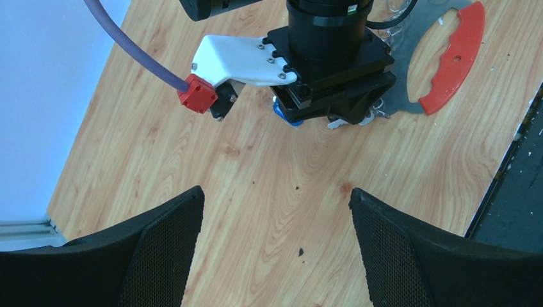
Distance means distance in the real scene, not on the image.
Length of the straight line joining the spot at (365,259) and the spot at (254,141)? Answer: 271 mm
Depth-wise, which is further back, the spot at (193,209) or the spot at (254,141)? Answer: The spot at (254,141)
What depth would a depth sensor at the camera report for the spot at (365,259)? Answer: 120 mm
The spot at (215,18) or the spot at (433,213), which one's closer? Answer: The spot at (433,213)
